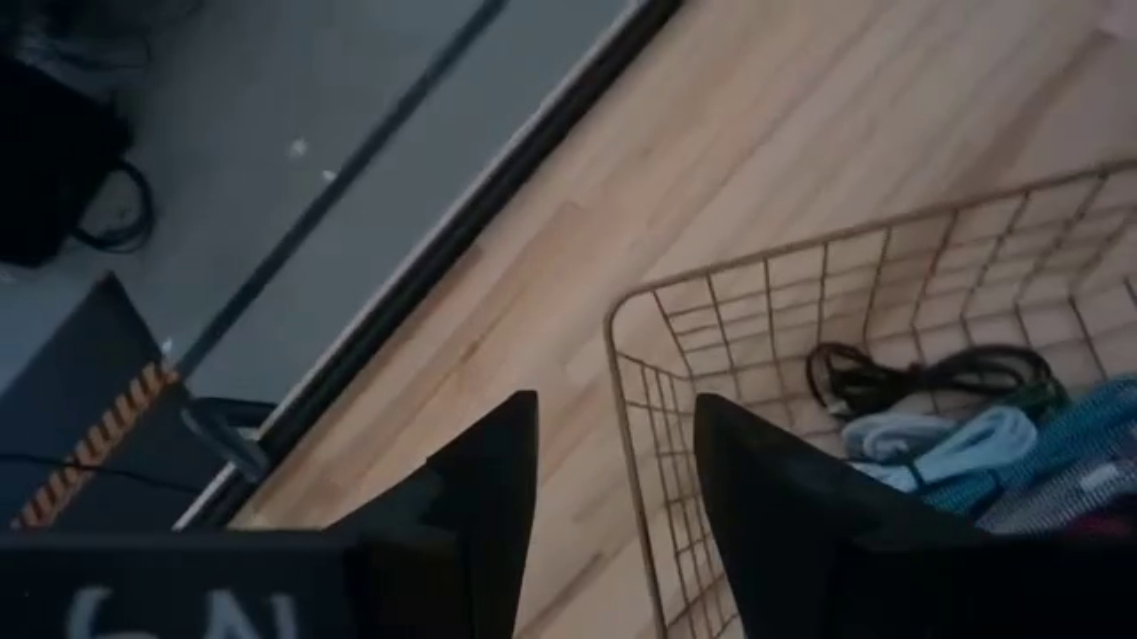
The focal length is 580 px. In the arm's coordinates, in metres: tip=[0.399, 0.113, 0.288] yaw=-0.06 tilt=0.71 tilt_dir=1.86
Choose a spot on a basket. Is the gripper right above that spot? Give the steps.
Basket: at (1033, 233)
Going straight down, the gripper lands at: (714, 485)
Gap right in the image ≈ 0.205 m
Gap up in the image ≈ 0.149 m
Image right, in the arm's axes = (cos(yaw), sin(yaw)) = (cos(-0.06), sin(-0.06)) = (0.998, -0.060)
Image up, in the arm's axes = (-sin(yaw), cos(yaw)) = (0.060, 0.998)
Move = gap right × image right + gap up × image up = 0.205 × (0.998, -0.060) + 0.149 × (0.060, 0.998) = (0.214, 0.136) m
Goal = tip + move = (0.399, 0.113) + (0.214, 0.136) = (0.613, 0.249) m
Distance to move = √(0.214² + 0.136²) = 0.254 m
Lined up (within 0.02 m)? 0.254 ≥ 0.02, so no
